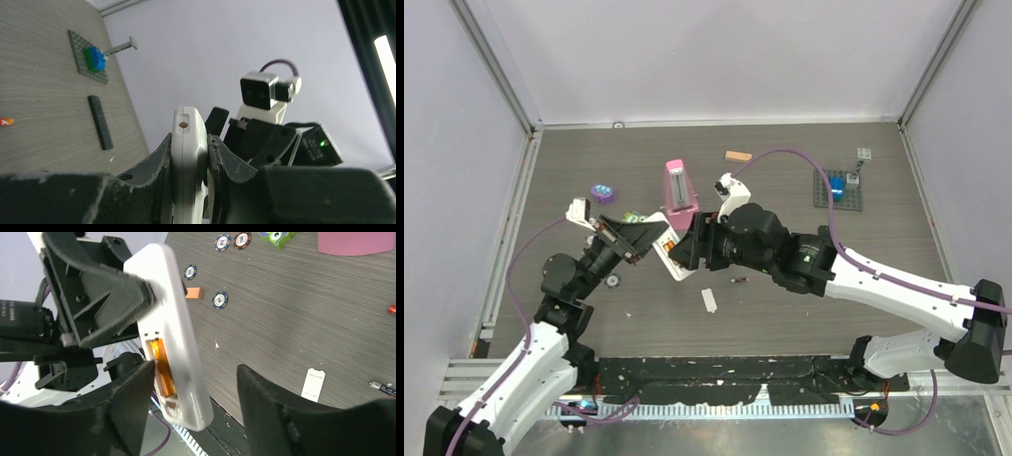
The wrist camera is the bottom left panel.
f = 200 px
How far apart sideways are the gripper tips and the orange battery seen at (161, 362), and in what direction, in millimeters?
24 millimetres to the left

